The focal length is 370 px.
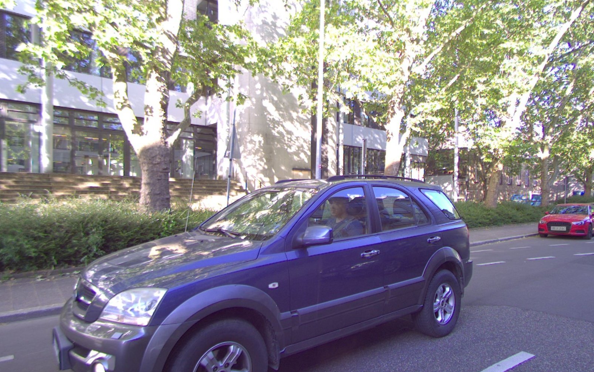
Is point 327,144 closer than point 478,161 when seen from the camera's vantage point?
Yes

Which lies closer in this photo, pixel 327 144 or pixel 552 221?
pixel 552 221

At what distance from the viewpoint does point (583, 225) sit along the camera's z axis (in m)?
14.1

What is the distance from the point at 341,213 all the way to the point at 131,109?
714cm

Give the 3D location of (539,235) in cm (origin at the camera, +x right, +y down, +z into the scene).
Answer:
(1033, 202, 1533)

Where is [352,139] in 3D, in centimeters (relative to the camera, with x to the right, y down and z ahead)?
(459, -371, 3026)

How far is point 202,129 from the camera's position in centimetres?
2746

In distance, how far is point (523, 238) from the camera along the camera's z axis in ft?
46.2

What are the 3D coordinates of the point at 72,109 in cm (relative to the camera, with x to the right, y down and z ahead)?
(-1094, -358, 1845)

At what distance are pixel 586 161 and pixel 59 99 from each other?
38.8 m

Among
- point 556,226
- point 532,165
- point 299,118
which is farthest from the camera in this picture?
point 532,165

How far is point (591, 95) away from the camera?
26.9 meters

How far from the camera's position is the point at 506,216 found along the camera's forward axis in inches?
731

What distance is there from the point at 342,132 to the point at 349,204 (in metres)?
20.7

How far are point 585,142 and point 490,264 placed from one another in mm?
24594

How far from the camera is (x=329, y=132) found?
22.1 metres

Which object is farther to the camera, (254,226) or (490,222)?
(490,222)

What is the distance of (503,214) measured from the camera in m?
18.7

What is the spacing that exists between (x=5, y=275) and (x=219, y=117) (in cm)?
1546

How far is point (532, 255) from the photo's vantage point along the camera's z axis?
31.8 feet

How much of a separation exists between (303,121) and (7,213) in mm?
15445

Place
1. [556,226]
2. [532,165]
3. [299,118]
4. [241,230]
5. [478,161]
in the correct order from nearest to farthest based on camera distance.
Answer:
1. [241,230]
2. [556,226]
3. [299,118]
4. [478,161]
5. [532,165]

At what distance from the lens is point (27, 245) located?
657 centimetres
